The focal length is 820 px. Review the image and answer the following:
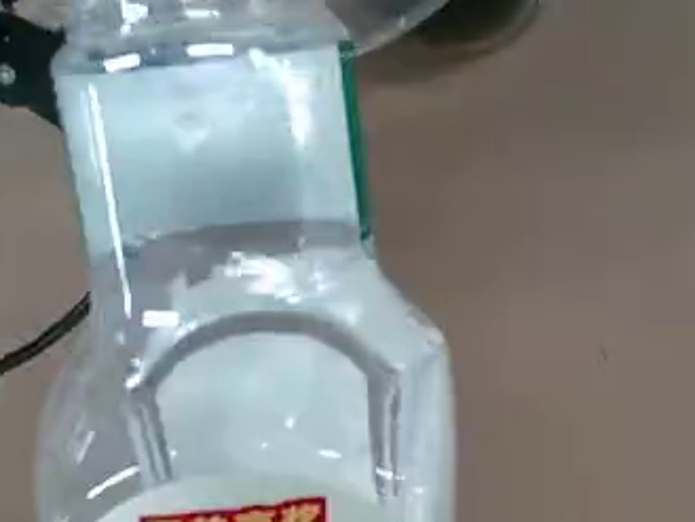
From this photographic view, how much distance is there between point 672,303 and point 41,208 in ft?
1.507

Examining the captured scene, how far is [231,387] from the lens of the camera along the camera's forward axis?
0.333ft

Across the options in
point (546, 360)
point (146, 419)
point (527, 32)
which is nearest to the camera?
point (146, 419)

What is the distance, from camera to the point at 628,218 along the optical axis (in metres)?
0.508

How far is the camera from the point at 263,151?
105 mm

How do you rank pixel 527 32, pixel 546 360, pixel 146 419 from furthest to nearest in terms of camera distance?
pixel 546 360 → pixel 527 32 → pixel 146 419

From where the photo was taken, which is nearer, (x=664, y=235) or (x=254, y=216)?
(x=254, y=216)

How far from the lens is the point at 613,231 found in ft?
1.680

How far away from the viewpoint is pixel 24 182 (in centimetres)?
62.8

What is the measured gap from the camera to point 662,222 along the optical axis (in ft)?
1.650

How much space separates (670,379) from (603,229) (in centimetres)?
10.7

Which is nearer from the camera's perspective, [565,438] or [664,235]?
[664,235]

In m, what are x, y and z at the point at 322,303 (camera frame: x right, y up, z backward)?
(-0.003, -0.006, -0.106)

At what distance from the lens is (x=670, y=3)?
18.73 inches

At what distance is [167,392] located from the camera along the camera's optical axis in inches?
4.00

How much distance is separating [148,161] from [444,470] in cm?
5.7

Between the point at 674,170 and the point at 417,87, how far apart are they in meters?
0.166

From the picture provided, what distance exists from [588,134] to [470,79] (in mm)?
80

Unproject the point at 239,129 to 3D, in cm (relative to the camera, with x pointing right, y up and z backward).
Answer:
(-1.4, 1.6, -10.4)

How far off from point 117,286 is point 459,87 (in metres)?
0.441

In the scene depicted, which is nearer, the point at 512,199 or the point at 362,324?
the point at 362,324

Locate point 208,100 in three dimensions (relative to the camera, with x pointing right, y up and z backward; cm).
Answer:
(-1.7, 2.0, -10.4)

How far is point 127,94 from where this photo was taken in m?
0.103
